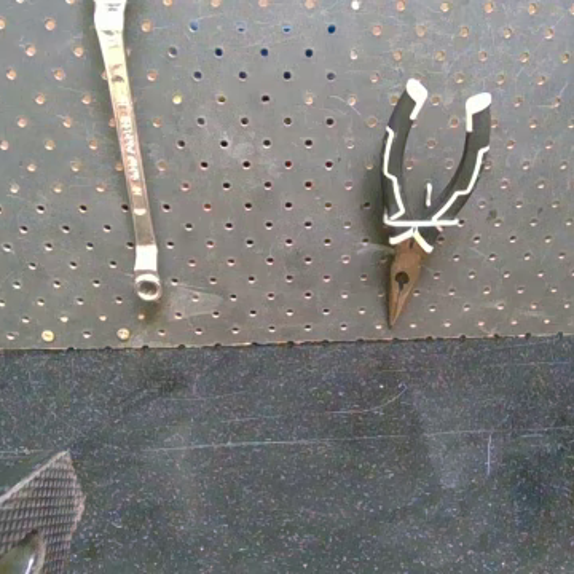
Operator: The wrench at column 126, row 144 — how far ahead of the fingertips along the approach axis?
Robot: Roughly 23.0cm.
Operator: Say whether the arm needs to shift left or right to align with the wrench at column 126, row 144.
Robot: Left.
